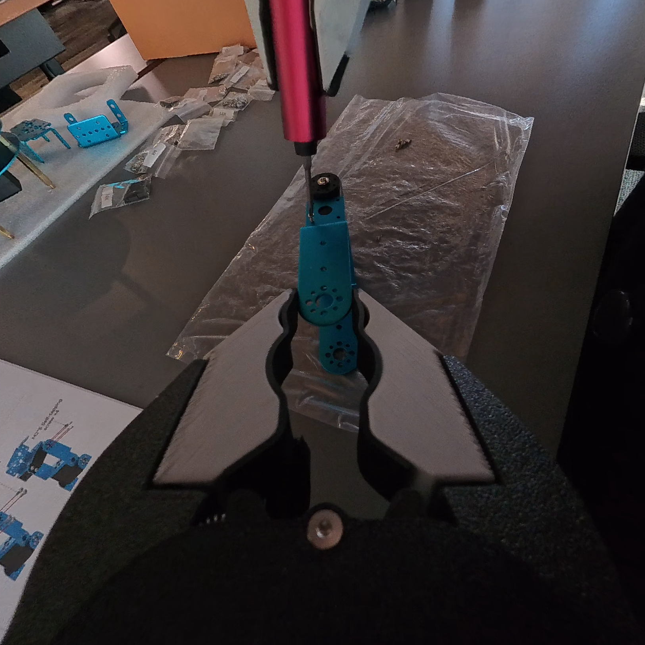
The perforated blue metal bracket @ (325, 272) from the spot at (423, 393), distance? Best guess: 86 mm.
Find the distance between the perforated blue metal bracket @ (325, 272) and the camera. Its depth is about 152 mm.
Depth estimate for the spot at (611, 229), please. Roughly 202 mm.
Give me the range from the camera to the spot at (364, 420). Around 75 mm.
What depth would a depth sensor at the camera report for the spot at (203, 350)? That's 209 mm.
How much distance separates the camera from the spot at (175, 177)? About 316 mm.
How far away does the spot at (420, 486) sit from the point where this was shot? It's about 64 mm away.
